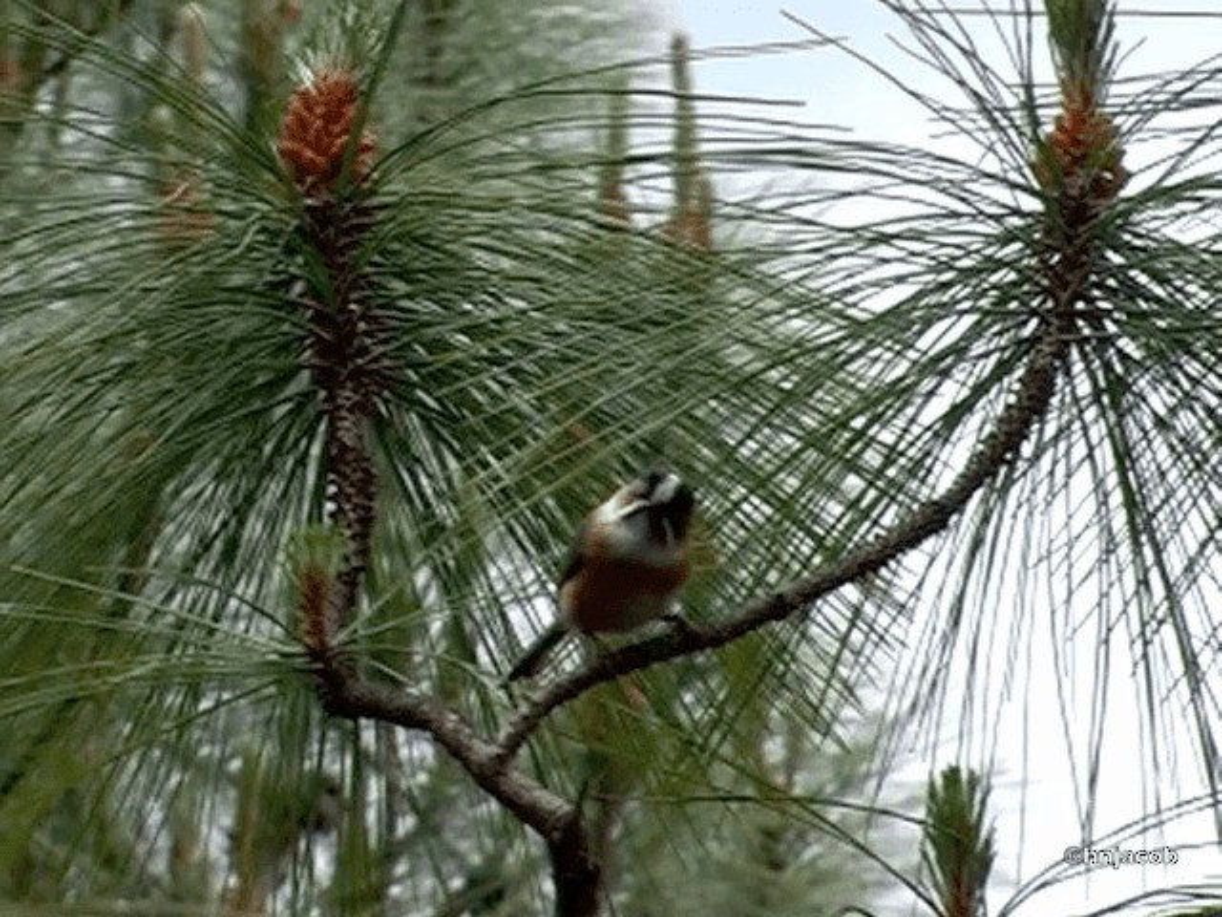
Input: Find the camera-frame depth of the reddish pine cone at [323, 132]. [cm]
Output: 198.1 centimeters
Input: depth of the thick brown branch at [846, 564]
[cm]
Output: 176.1 centimeters
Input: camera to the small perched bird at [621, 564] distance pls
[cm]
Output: 192.5 centimeters
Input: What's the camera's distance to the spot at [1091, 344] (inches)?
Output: 71.6 inches
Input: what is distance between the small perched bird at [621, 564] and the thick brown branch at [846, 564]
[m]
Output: 0.183 meters
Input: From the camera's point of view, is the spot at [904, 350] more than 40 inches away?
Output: yep
